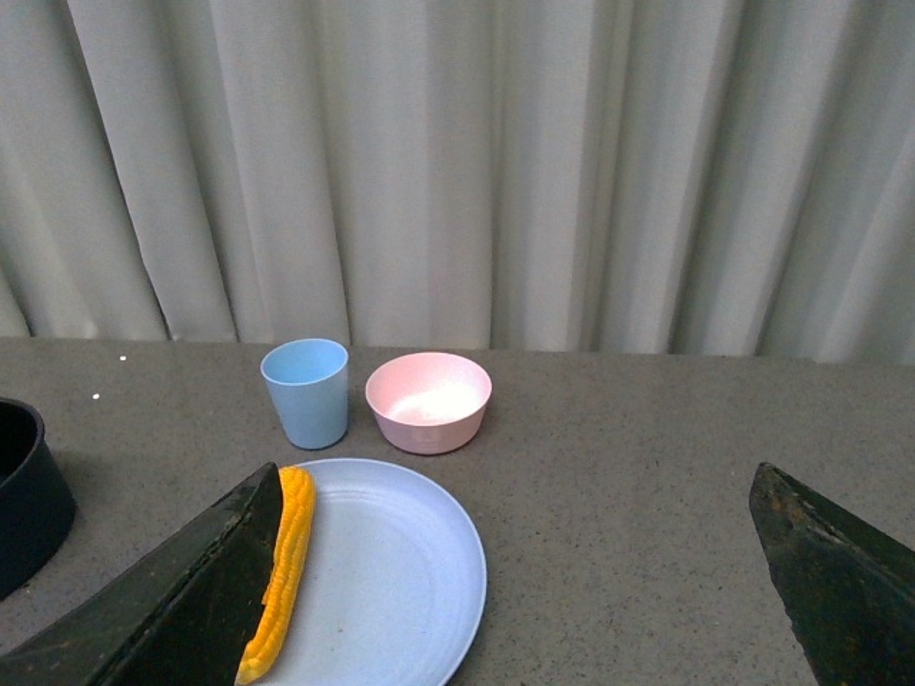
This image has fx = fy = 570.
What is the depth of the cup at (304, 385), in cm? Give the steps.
Real span: about 10.2 cm
Edges: (304, 339), (304, 448)
Span in pixels = 448 - 339 = 109 px
Distance = focal length * real span / span in pixels = 570 * 10.2 / 109 = 53.3 cm
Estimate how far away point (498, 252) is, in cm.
65.6
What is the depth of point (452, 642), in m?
0.349
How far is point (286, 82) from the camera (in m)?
0.535
